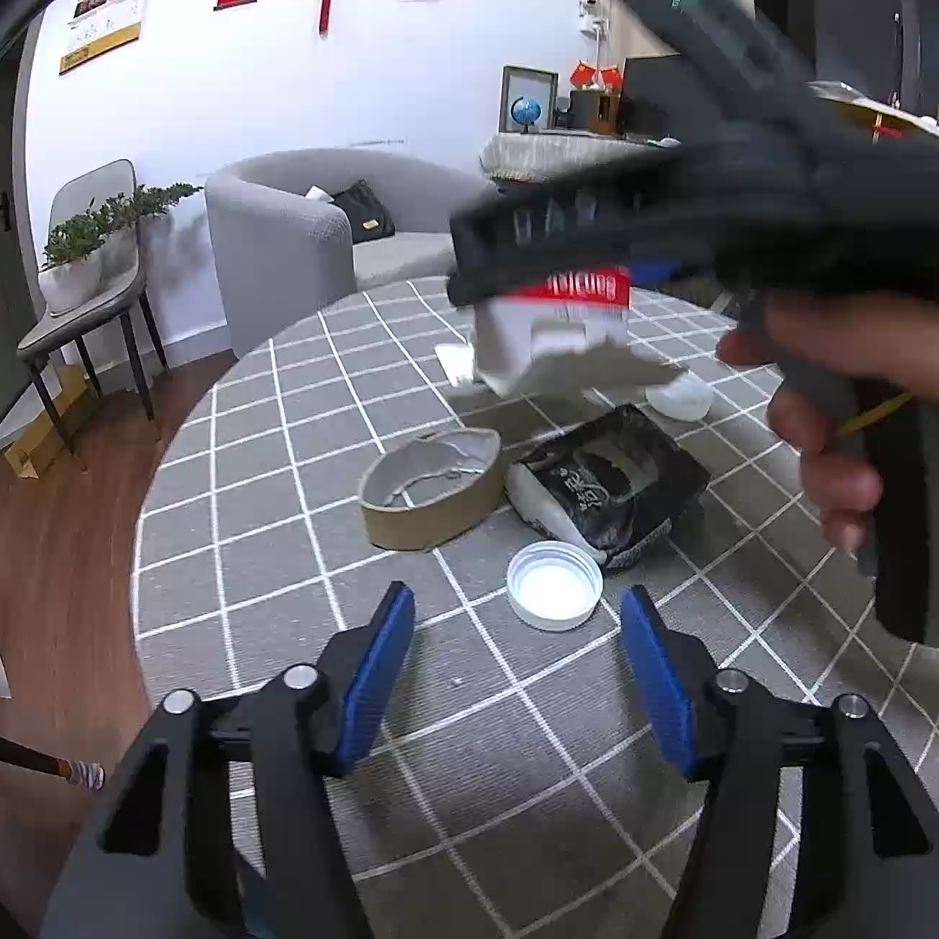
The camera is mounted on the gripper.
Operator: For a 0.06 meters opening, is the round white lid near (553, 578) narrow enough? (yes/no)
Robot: yes
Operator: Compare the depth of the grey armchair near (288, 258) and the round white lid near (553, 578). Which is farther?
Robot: the grey armchair
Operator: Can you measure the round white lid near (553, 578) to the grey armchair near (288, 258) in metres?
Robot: 0.860 meters
